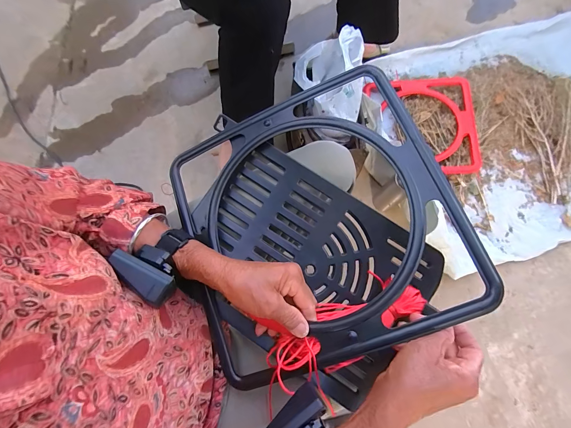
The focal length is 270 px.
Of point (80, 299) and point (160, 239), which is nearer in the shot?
point (80, 299)

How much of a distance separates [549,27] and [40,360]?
1629 millimetres

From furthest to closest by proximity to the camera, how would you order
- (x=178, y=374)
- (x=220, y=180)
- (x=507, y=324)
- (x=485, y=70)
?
1. (x=485, y=70)
2. (x=507, y=324)
3. (x=220, y=180)
4. (x=178, y=374)

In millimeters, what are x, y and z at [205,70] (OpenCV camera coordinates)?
(-295, -525, 1008)

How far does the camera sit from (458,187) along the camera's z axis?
83.7 cm

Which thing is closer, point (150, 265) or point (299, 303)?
point (150, 265)

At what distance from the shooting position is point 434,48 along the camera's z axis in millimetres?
996

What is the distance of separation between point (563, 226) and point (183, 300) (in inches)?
42.77

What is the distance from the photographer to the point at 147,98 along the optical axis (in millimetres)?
1008

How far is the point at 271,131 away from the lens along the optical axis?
0.38 meters

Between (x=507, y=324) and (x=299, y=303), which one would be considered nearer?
(x=299, y=303)

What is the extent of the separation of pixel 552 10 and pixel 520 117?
21.57 inches

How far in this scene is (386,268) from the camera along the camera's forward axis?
374 millimetres

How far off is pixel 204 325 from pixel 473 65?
4.000 ft

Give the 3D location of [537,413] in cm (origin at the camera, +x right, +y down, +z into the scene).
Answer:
(68.3, 54.0, 74.5)

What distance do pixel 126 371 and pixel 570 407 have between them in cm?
110.7

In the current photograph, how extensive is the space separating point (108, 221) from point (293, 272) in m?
0.21

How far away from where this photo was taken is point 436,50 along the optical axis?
0.99 meters

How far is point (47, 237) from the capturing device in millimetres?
243

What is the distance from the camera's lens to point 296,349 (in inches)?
12.58

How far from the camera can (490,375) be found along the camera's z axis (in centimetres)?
75.0

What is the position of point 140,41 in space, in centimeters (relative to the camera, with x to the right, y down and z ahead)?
(-59.6, -70.8, 112.9)

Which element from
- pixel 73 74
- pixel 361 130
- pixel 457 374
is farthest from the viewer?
pixel 73 74
